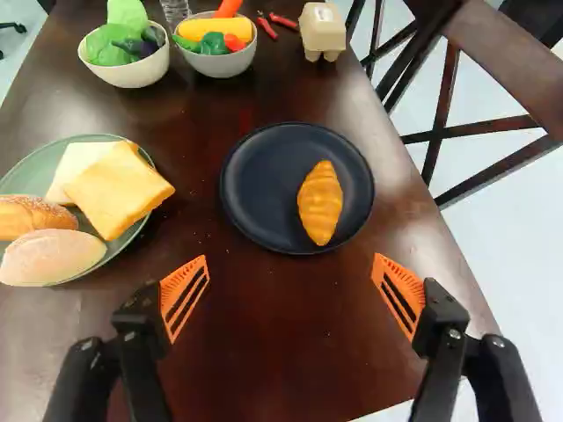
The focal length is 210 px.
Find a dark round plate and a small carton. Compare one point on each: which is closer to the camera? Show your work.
Dark round plate: pixel (254, 189), depth ~ 35.2 cm
Small carton: pixel (322, 32), depth ~ 44.9 cm
Comparison: 35.2 < 44.9
Answer: dark round plate
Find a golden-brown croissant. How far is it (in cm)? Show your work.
Location: (320, 201)
Edges: (296, 203), (342, 203)
Size in pixels = 342 - 296 = 46 px
Real size ~ 6.8 cm
Depth = focal length * real size / size in pixels = 210 * 6.8 / 46 = 31.0 cm
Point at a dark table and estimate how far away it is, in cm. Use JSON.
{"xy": [263, 352], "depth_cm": 26.5}
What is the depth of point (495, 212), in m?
1.250
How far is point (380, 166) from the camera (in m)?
0.396
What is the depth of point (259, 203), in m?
0.342
